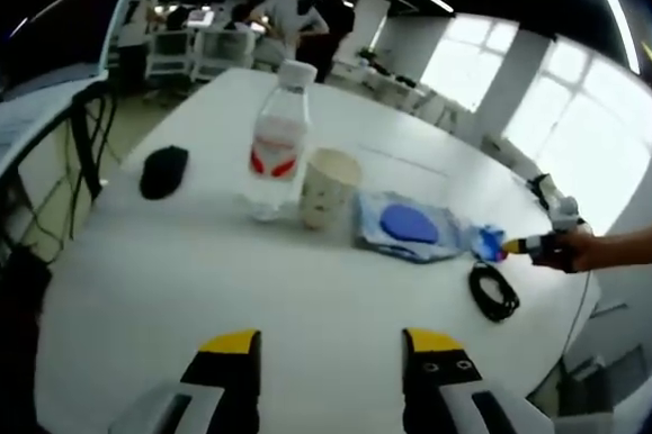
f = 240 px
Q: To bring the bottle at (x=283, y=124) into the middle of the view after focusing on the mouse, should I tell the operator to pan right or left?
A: Right
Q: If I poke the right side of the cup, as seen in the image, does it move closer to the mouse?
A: Yes
